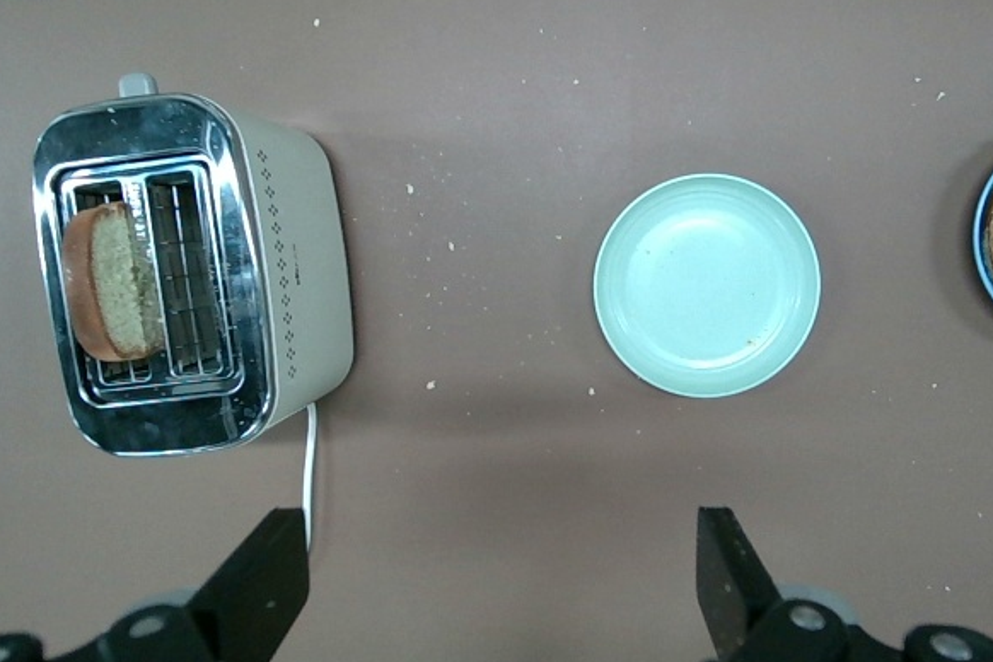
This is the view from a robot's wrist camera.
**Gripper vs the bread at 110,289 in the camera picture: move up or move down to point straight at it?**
up

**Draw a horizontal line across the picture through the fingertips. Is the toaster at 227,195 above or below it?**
above

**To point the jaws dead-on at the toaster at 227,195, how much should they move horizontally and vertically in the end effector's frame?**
204 millimetres left / 89 millimetres up

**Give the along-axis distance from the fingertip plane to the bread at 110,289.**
258 millimetres

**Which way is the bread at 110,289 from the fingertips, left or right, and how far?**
269 millimetres left

